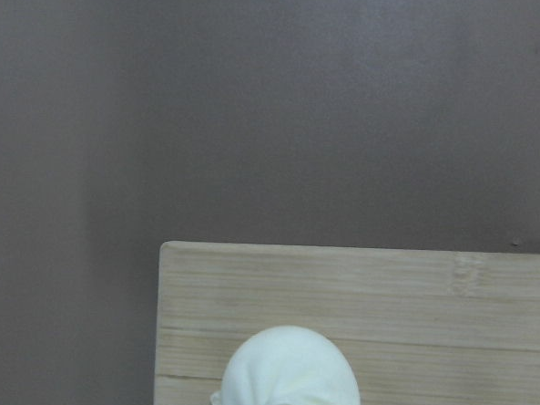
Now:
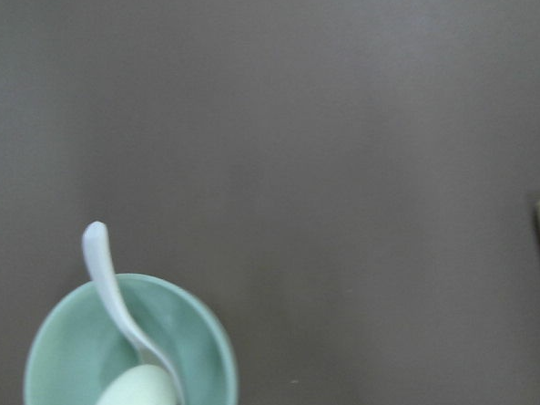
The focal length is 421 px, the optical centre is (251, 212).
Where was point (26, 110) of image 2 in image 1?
out of view
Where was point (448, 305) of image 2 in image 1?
[60, 333]
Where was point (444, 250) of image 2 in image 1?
[72, 271]
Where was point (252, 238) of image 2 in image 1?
out of view
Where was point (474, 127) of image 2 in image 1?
[138, 135]
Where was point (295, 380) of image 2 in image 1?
out of view
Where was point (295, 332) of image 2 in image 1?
out of view
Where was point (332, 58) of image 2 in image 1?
[9, 12]
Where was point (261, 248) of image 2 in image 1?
out of view
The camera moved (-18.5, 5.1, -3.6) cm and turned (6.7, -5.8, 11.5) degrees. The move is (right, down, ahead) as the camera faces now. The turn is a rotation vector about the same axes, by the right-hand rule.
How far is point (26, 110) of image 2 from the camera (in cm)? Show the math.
Same point in image 1: out of view, so can't triangulate
Depth by eye ≈ 34.5 cm
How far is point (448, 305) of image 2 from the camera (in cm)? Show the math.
Same point in image 1: (60, 333)
Lens distortion: small
Corrected for the turn = (60, 333) rotated by (-6.7, 5.8, -11.5) degrees = (134, 415)
Shift in x = 134 − 448 = -314 px
Pixels from centre = 134 − 251 = -117 px
Depth = (focal length × move right − pixels from centre × move ahead) / shift = (421 × (-18.5) − (-117) × (-3.6)) / (-314) = (-7788.5 − 421.2) / (-314) = -8209.7 / (-314) = 26.1 cm
